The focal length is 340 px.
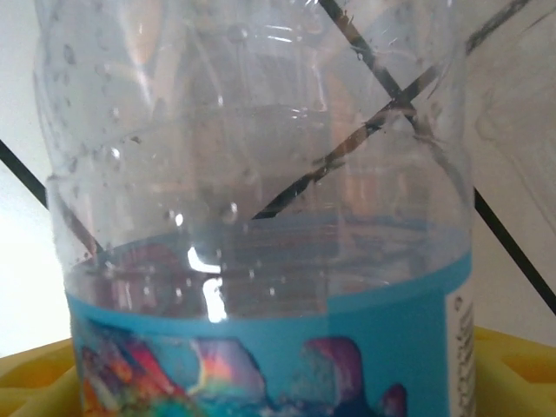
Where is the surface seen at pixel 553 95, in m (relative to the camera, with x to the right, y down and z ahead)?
(0.085, -0.036, 0.105)

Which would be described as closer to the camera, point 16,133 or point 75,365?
point 75,365

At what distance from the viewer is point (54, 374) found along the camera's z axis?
0.233 ft

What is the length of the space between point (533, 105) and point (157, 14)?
0.381ft

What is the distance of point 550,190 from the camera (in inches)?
4.25

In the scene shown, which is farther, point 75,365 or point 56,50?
point 56,50

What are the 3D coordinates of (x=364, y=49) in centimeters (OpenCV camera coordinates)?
(2.6, -4.9, 10.2)

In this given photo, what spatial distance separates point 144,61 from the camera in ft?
0.32

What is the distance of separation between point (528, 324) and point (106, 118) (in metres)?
0.15

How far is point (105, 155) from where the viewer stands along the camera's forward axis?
10.0cm

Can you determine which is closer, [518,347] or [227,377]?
[227,377]

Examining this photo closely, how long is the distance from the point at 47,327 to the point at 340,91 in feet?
0.38

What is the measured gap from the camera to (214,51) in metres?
0.10

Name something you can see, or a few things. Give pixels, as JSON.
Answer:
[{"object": "blue-label bottle", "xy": [261, 217]}]

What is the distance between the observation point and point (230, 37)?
0.325ft

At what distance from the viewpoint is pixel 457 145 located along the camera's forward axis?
4.24 inches

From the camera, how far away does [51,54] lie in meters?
0.10

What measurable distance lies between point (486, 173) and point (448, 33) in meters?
0.04
